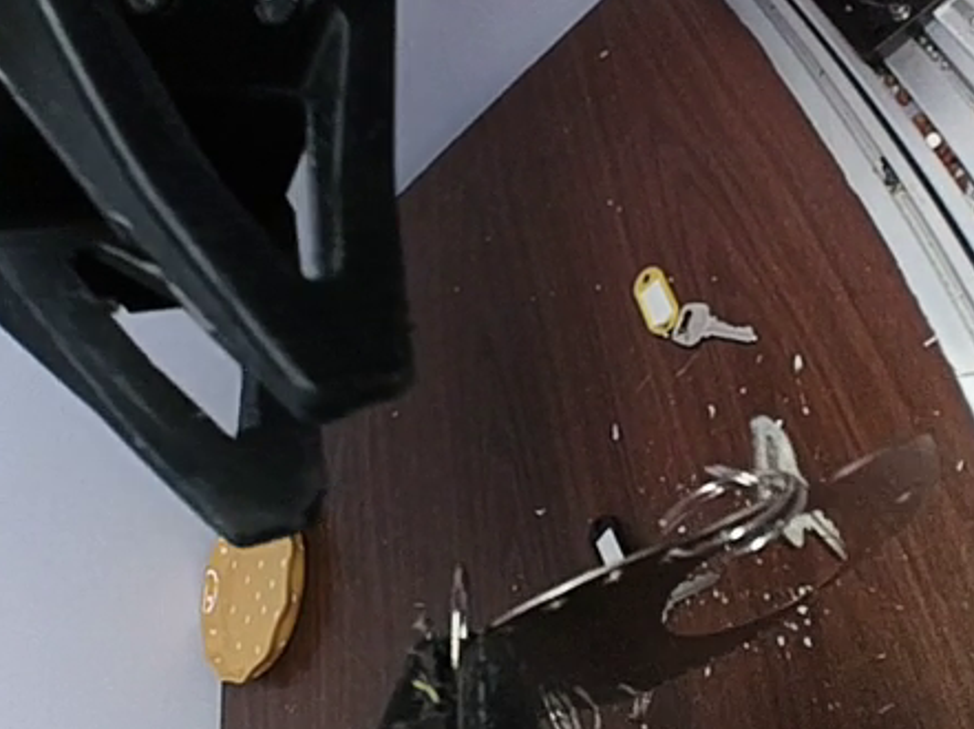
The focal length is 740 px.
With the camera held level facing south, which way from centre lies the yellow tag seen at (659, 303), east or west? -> West.
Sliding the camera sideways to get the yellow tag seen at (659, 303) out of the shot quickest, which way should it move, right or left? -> Left.
